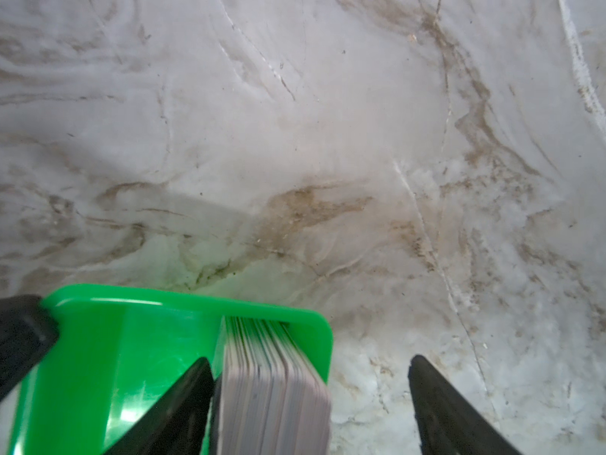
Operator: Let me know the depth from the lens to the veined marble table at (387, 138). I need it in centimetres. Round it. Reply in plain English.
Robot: Relative to the camera, the veined marble table at (387, 138) sits at a depth of 14 cm.
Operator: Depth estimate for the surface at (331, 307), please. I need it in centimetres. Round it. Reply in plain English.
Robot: The z-distance from the camera to the surface at (331, 307) is 14 cm.
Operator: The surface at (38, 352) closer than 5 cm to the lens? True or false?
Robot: False.
